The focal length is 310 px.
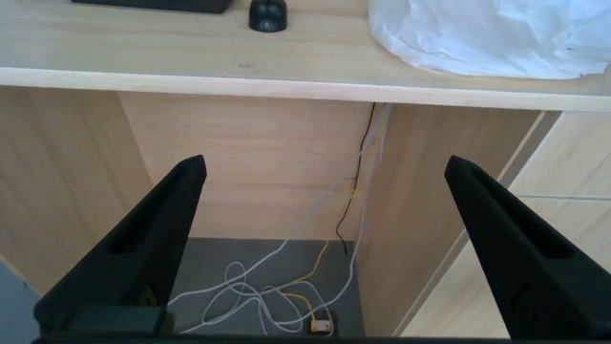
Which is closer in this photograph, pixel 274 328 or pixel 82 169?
pixel 82 169

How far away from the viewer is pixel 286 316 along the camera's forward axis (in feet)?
3.496

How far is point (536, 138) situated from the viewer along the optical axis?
372 mm

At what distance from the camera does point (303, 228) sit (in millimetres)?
1212

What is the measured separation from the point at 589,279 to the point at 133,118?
3.192ft

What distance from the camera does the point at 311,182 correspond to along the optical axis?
3.440ft

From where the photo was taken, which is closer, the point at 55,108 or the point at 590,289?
the point at 590,289

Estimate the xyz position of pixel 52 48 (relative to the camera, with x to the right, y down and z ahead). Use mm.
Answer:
(-270, -137, 330)

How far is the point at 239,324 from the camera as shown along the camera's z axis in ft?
3.432

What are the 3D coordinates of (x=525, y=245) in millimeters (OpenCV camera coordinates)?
(60, 19, 86)

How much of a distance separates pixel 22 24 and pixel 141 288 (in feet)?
1.581

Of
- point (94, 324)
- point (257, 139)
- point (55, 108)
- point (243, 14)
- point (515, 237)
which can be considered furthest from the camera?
point (257, 139)

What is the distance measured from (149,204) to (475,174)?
0.116 meters

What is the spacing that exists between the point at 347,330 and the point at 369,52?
3.122 ft

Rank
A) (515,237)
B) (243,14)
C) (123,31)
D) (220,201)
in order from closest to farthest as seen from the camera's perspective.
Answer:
(515,237) → (123,31) → (243,14) → (220,201)

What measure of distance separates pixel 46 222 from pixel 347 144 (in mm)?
732

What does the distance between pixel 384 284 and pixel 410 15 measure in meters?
0.721

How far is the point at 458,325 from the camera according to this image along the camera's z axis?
71.7 cm

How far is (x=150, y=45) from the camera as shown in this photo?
35.1 cm

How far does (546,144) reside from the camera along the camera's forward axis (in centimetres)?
36.7

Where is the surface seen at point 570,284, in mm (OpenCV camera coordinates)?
(62, 25, 75)

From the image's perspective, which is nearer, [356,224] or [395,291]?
[395,291]

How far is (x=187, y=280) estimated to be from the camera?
114.3 centimetres
